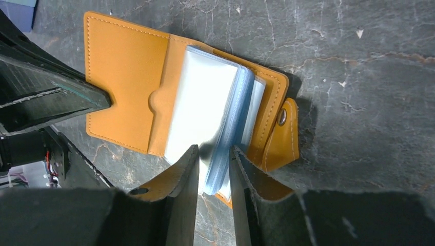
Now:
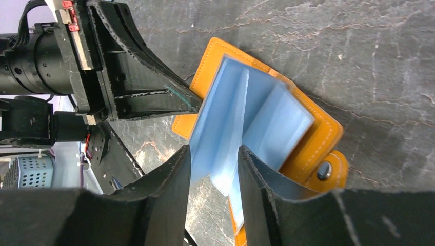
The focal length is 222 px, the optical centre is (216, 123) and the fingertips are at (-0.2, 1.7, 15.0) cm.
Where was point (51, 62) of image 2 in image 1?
out of view
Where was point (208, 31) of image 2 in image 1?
[124, 15]
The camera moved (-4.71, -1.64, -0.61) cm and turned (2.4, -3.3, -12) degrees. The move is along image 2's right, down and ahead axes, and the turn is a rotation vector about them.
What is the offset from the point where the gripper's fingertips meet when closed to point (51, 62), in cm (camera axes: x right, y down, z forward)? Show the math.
Match in image 1: out of view, so can't triangulate
Depth: about 18.4 cm
Right of the camera = (x - centre x) * depth / focal length = (51 - 216) * 18.4 / 222 = -13.7 cm
Down from the camera = (y - centre y) * depth / focal length = (62 - 123) * 18.4 / 222 = -5.1 cm
Offset = (right, down, depth) - fingertips = (-13.7, -5.1, 18.4) - (-0.2, 1.7, 15.0) = (-13.5, -6.8, 3.4) cm
Between the fingers? no
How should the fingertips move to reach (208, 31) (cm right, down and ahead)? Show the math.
Match in image 1: (124, 15)
Lens distortion: small
Corrected for the turn = (124, 15) rotated by (-2.4, 3.3, 12) degrees = (163, 13)
Shift in x = 163 - 208 = -45 px
Pixels from centre = 163 - 216 = -53 px
Depth = (focal length * move right - pixels from centre * move ahead) / shift = (222 * (-4.71) - (-53) * (-0.61)) / (-45) = (-1045.62 - 32.33) / (-45) = -1077.95 / (-45) = 24.0 cm
Right of the camera: about -0.8 cm
Down from the camera: about -10.1 cm
Offset = (right, down, depth) - fingertips = (-0.8, -10.1, 24.0) - (-0.2, 1.7, 15.0) = (-0.6, -11.8, 9.0) cm
Between the fingers? no
